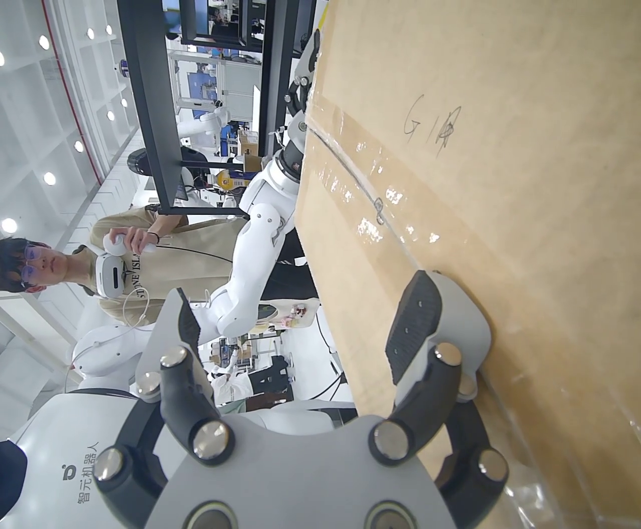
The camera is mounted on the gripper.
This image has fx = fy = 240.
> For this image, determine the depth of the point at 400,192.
Estimated at 127 millimeters.
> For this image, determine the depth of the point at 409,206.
Estimated at 121 millimeters.
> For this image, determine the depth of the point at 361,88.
Estimated at 156 millimeters.
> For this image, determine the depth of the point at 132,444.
Estimated at 64 millimeters.
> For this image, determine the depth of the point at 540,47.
Estimated at 62 millimeters.
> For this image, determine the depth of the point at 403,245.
Estimated at 127 millimeters.
